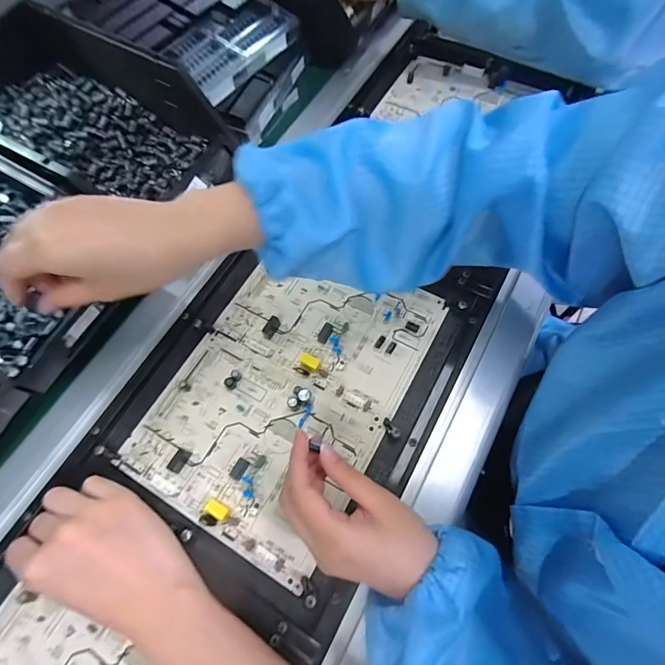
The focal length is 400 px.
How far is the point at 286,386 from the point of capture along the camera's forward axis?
1.241 feet

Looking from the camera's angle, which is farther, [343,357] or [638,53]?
[638,53]

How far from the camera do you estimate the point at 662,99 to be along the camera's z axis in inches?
8.06

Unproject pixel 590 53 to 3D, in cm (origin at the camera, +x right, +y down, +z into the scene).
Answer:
(27.2, -29.4, 42.4)

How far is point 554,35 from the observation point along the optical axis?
419mm

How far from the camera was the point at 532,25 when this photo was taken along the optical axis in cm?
42.0

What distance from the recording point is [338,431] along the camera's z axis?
1.180 feet

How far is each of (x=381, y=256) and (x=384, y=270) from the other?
1.3cm

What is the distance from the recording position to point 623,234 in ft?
0.690

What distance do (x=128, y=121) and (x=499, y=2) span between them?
406mm

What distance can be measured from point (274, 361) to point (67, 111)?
328 mm

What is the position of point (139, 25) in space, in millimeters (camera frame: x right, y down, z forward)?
(-212, -337, 443)

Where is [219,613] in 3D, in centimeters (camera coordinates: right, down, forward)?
(-7.2, 18.0, 25.8)

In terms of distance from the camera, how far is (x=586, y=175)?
0.234 meters

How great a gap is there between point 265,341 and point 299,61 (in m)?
0.361

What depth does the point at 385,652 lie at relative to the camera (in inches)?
9.82

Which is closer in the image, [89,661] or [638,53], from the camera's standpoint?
[89,661]

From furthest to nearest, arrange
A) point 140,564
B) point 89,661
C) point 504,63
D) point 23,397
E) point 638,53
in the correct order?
point 504,63 > point 638,53 > point 23,397 > point 89,661 > point 140,564

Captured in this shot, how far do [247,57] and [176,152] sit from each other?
0.134 meters

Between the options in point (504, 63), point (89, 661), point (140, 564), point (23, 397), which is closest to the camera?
point (140, 564)

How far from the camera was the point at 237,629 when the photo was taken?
0.255m

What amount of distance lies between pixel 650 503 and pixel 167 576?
0.299m

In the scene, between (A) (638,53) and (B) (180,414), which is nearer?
(B) (180,414)
